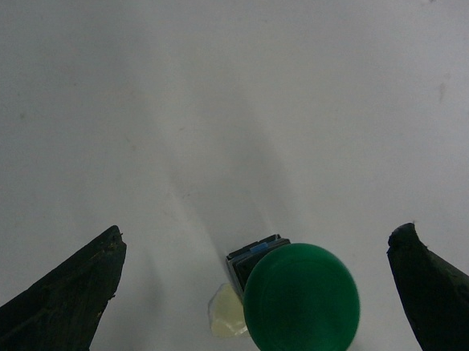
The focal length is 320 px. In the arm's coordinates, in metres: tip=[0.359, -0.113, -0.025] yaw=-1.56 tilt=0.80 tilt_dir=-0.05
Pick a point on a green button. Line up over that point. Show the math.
Green button: at (301, 298)
Where the gripper would land: (235, 244)
Gap right in the image: about 0.014 m
Gap up in the image: about -0.018 m
Image right, in the arm's axes = (cos(yaw), sin(yaw)) = (cos(-1.56), sin(-1.56)) = (0.011, -1.000)
Image up, in the arm's axes = (-sin(yaw), cos(yaw)) = (1.000, 0.011)
Move = gap right * image right + gap up * image up = 0.014 * (0.011, -1.000) + (-0.018) * (1.000, 0.011) = (-0.018, -0.014) m
New position = tip + move = (0.359, -0.113) + (-0.018, -0.014) = (0.341, -0.127) m
Distance to move = sqrt((-0.018)^2 + (-0.014)^2) = 0.023 m
Lined up before the move (within 0.02 m)? 0.023 >= 0.02, so no
